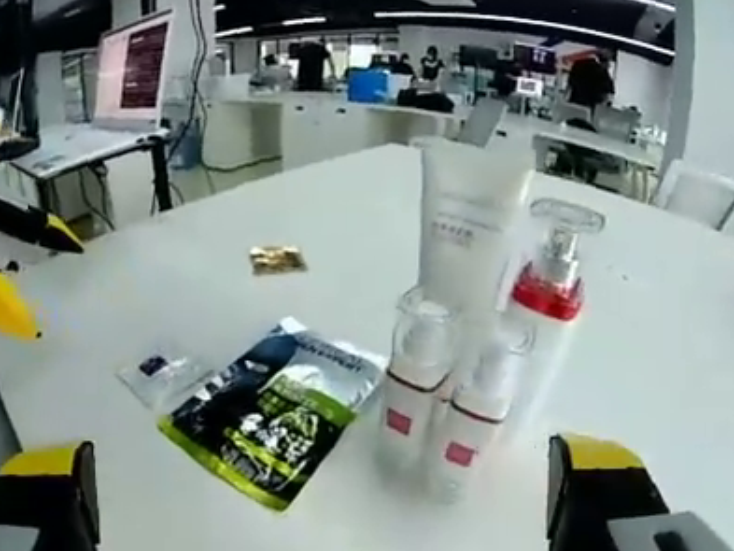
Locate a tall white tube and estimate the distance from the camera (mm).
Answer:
(469, 223), 198 mm

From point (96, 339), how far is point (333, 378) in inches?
9.37

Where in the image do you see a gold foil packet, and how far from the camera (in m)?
(277, 260), 0.479 m

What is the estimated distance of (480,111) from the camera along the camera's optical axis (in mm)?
2084

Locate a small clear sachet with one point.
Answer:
(161, 374)

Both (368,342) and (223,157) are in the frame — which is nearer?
(368,342)

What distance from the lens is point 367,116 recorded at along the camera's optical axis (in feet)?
8.559

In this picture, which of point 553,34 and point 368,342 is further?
point 553,34

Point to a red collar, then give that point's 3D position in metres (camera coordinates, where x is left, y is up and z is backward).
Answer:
(546, 286), at (-0.089, -0.006, -0.182)

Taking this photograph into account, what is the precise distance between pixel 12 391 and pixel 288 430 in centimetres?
25.9

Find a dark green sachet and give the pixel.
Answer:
(271,417)

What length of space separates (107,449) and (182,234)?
0.394m

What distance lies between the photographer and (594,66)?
10.757ft

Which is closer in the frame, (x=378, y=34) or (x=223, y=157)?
(x=223, y=157)

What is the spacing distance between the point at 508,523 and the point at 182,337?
0.311 metres

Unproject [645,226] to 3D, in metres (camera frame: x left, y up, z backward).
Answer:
(-0.606, 0.100, -0.695)

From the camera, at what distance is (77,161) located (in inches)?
19.62

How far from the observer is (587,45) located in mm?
4361

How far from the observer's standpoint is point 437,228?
20.7 cm

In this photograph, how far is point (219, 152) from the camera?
3.478 metres

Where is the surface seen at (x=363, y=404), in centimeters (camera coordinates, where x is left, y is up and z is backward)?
(0.1, -9.4, -27.8)

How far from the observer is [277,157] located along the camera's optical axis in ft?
12.626
